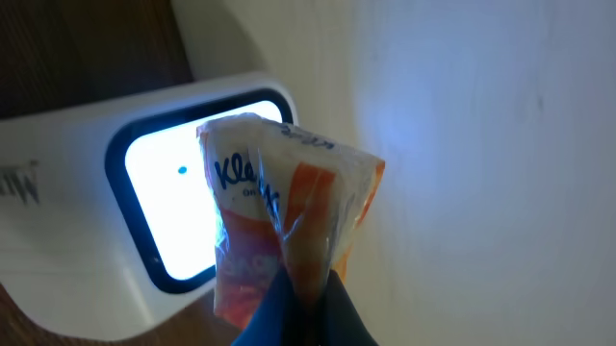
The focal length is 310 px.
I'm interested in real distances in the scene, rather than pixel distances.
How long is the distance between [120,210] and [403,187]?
15.1cm

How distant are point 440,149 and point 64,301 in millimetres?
186

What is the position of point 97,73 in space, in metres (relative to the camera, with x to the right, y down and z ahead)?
(-0.108, -0.051, 0.162)

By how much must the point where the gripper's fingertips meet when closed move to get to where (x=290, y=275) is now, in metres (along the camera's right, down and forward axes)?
(-0.004, -0.007, -0.011)

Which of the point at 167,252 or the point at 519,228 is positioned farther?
the point at 519,228

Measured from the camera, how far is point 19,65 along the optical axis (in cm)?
13.3

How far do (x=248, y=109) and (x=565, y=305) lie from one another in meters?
0.210

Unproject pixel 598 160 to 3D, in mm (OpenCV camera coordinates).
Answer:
(138, -5, 146)

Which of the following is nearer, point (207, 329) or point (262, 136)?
point (262, 136)

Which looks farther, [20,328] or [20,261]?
[20,328]

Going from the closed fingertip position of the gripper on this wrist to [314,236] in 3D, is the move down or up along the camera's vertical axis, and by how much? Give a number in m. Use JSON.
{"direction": "up", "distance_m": 0.018}

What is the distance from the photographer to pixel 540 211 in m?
0.166

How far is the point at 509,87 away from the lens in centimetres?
14.9

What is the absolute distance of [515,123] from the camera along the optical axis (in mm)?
154

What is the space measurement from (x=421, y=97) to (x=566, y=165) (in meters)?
0.077

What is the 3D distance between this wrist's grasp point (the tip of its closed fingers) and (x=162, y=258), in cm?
6.2

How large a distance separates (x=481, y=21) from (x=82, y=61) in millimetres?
194

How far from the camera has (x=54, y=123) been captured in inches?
3.78

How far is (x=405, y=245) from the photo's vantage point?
0.210 meters

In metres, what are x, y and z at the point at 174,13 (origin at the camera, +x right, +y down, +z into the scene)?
(-0.087, -0.105, 0.206)

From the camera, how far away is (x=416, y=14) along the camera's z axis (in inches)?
6.02

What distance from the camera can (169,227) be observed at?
0.123m

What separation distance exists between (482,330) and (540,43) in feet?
0.600

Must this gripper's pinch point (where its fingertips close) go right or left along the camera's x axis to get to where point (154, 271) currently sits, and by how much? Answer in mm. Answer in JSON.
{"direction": "left", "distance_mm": 58}

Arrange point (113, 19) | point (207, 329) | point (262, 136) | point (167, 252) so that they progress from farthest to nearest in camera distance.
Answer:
1. point (207, 329)
2. point (113, 19)
3. point (167, 252)
4. point (262, 136)

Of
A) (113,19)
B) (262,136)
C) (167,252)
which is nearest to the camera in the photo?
(262,136)

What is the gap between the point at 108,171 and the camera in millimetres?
104
